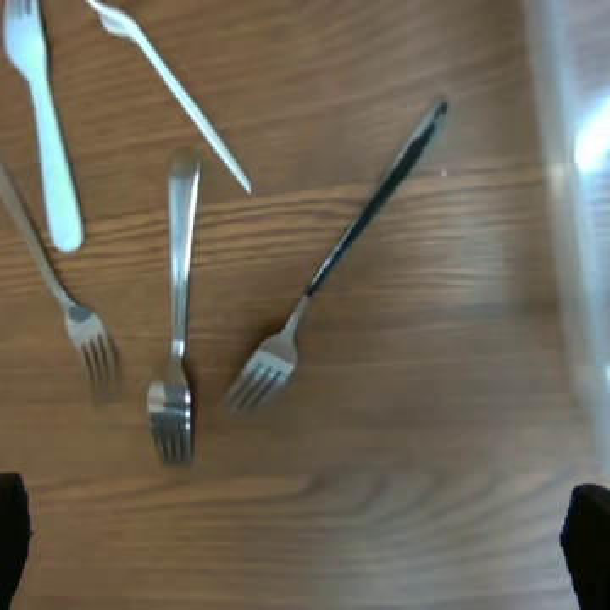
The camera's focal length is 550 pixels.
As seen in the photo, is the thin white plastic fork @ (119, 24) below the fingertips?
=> no
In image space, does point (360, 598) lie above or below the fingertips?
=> below
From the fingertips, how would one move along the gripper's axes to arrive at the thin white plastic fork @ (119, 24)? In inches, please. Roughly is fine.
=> 4 in to the left, 3 in up, 11 in forward
